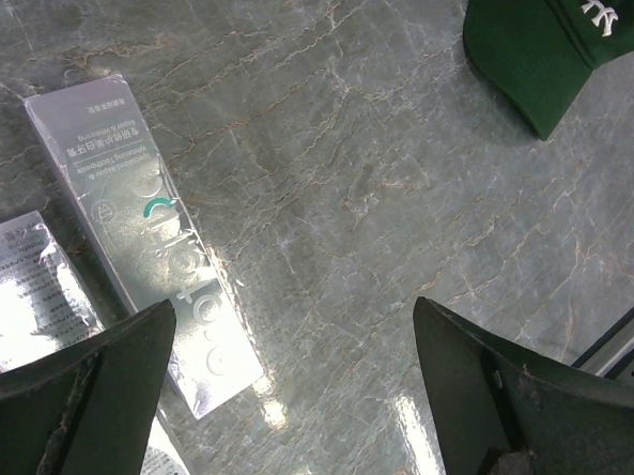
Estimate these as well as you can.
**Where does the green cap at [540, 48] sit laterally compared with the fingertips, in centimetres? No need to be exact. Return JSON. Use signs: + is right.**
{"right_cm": 20}

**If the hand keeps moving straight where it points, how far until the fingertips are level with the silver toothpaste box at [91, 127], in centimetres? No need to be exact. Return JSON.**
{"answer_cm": 8}

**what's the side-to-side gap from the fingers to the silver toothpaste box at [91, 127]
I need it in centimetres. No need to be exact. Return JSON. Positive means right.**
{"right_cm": -9}

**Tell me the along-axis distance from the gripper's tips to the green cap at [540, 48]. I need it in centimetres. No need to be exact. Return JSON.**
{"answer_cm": 27}

